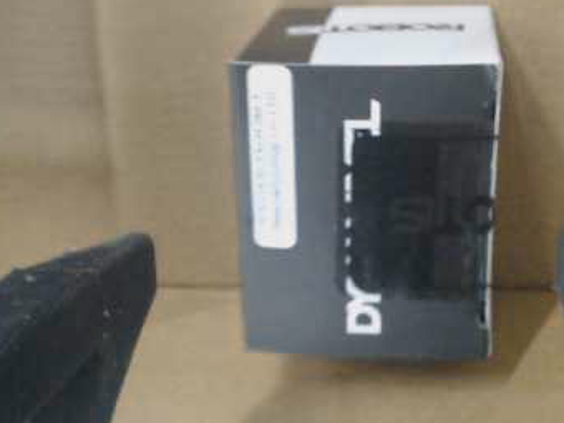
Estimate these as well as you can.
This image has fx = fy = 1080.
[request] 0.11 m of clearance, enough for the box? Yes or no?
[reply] Yes
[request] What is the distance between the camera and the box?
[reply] 0.193 m
